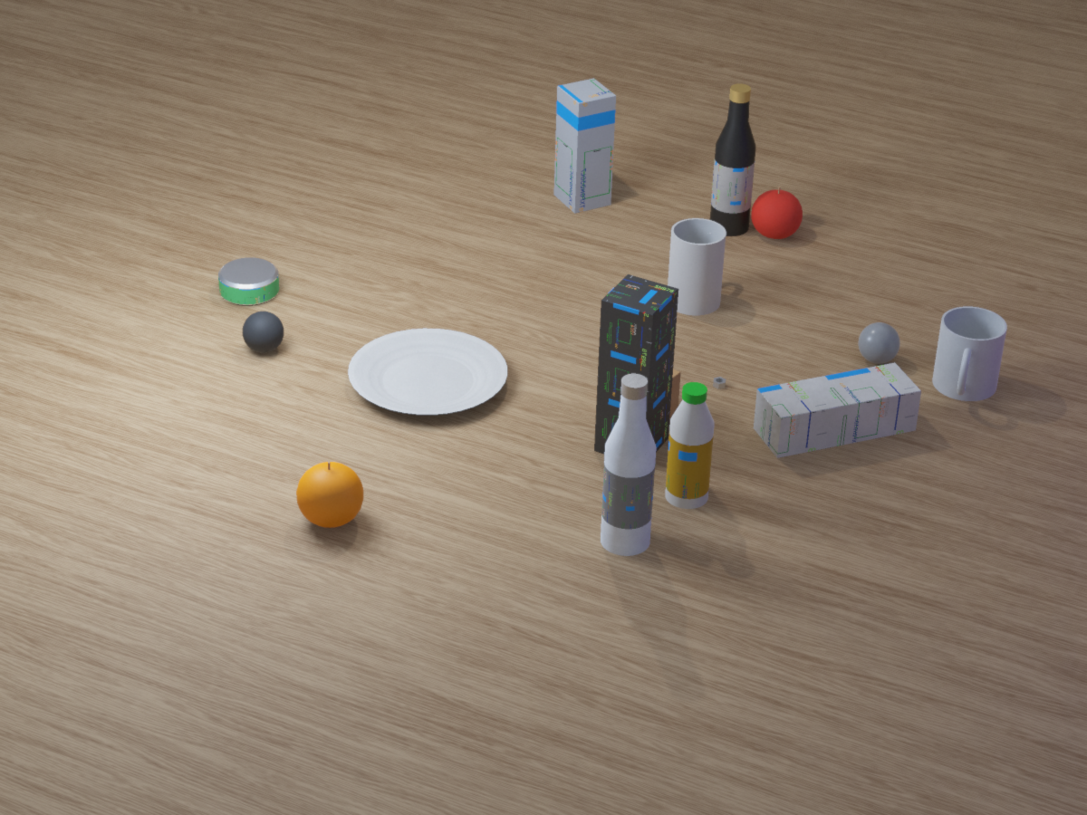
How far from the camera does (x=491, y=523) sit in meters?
2.591

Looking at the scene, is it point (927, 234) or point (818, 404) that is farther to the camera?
point (927, 234)

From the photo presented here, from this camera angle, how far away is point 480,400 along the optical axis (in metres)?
2.783

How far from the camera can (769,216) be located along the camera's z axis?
3159 mm

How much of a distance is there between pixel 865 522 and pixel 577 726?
20.61 inches

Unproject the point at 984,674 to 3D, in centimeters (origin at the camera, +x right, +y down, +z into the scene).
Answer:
(49.4, 29.9, 238.1)

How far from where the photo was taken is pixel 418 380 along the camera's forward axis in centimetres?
284.6

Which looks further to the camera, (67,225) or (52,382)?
(67,225)

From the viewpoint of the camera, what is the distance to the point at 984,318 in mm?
2863

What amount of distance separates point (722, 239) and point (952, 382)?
38.0 centimetres

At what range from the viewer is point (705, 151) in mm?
3440

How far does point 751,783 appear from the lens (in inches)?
87.64

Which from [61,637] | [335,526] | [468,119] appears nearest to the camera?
[61,637]

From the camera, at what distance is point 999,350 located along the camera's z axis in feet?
9.247

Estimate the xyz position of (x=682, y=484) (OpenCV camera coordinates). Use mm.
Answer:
(171, 94, 2608)

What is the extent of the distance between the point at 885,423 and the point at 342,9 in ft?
5.165

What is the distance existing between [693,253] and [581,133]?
33.4 cm
